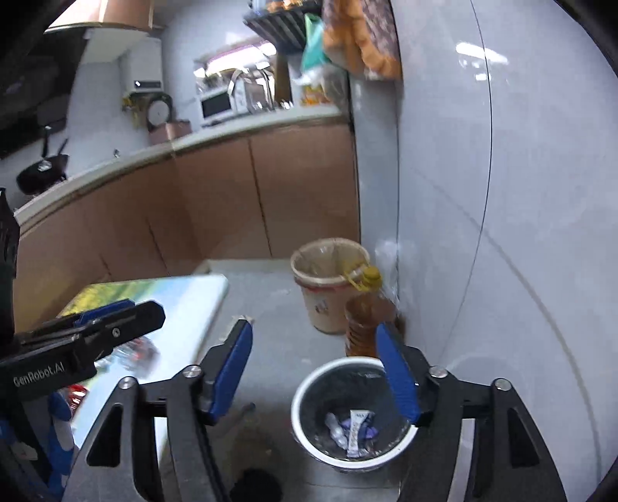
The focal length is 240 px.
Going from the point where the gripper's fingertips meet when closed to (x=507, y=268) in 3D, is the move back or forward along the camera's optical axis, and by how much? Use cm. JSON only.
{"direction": "forward", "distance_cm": 3.7}

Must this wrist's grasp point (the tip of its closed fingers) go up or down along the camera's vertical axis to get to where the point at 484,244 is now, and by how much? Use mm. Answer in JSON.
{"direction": "up", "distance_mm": 58}

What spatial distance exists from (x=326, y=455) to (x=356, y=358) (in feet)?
0.728

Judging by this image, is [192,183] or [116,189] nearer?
[116,189]

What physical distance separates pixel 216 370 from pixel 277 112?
3.313 feet

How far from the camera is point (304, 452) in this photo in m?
0.509

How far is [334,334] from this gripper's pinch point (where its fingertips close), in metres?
0.796

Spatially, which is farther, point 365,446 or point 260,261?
point 260,261

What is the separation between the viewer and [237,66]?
1197mm

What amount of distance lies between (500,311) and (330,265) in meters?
0.780

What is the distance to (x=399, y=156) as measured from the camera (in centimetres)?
69.6

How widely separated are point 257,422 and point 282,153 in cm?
101.8

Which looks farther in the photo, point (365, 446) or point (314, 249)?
point (314, 249)

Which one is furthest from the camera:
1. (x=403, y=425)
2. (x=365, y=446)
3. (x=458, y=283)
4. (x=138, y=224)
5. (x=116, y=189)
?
(x=138, y=224)

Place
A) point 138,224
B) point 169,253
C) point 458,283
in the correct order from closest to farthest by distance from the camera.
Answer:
point 458,283 < point 138,224 < point 169,253

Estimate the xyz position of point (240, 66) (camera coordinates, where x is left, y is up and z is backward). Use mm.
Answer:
(531, 1408, -1206)

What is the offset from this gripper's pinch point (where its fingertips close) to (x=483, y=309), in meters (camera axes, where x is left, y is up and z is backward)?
(-0.185, -0.015, -0.083)

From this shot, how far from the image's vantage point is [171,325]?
0.346m

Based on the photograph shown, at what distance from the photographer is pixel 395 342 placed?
0.096m

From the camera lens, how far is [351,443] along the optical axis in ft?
1.488

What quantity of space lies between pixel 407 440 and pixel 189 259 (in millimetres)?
1272

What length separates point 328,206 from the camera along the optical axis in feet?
3.414

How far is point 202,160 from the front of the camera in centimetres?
99.7

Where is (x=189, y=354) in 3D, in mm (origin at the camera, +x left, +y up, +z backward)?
(182, -132, -294)

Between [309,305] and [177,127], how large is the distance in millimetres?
1405

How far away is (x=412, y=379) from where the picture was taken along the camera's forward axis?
73 millimetres

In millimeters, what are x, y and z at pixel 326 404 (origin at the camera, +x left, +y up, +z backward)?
(-27, -333, -495)
